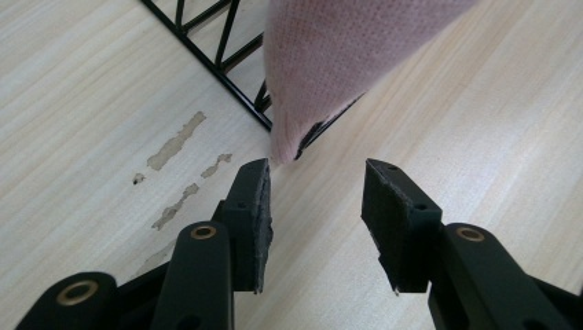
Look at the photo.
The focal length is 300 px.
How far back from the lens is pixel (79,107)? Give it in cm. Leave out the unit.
15.6

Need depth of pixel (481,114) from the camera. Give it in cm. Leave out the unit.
17.7

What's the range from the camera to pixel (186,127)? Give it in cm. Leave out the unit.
15.9

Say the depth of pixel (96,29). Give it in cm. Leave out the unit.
16.9

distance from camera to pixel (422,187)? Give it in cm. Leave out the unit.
16.3

